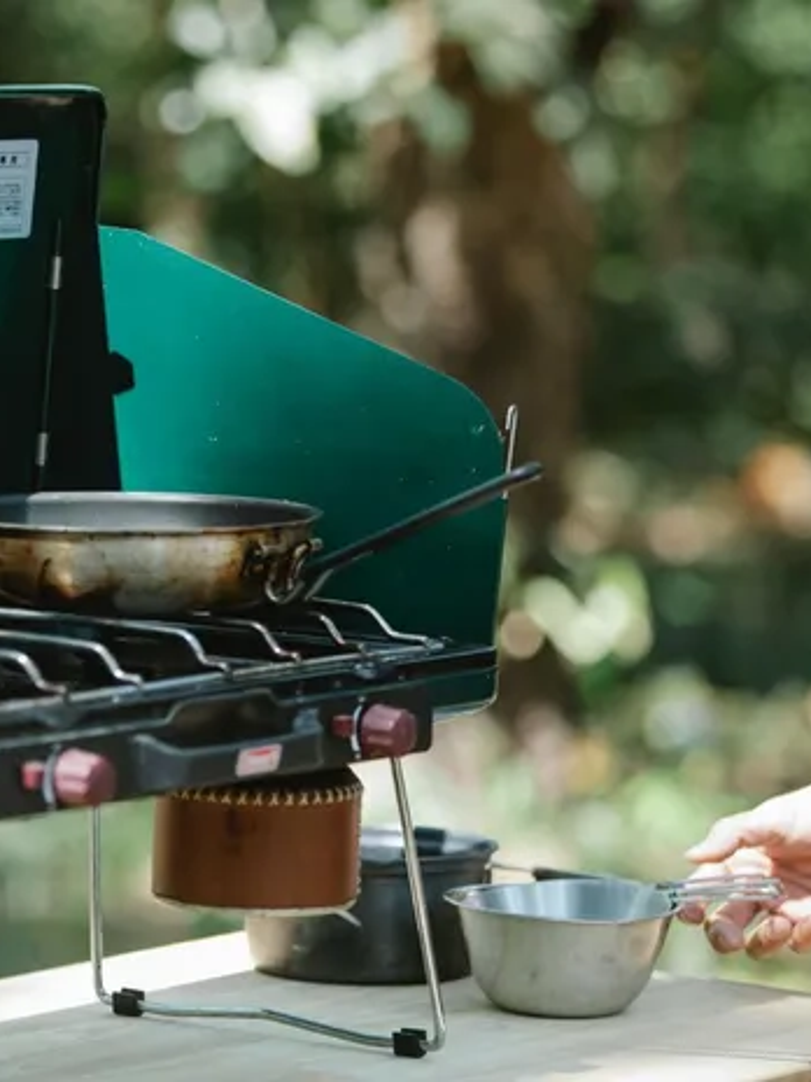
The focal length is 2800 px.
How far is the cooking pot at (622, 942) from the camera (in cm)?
297.9
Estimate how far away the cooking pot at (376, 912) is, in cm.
317.4
